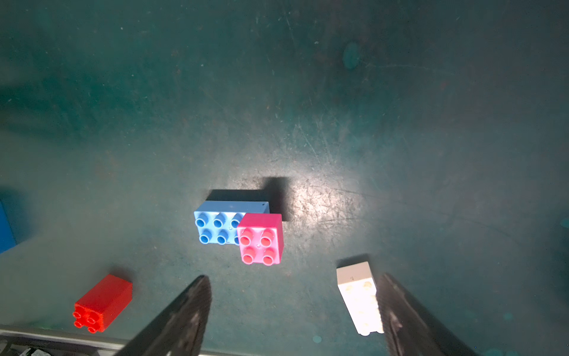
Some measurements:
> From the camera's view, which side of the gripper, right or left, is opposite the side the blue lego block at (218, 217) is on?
right
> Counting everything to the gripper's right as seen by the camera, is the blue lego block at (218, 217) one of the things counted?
no
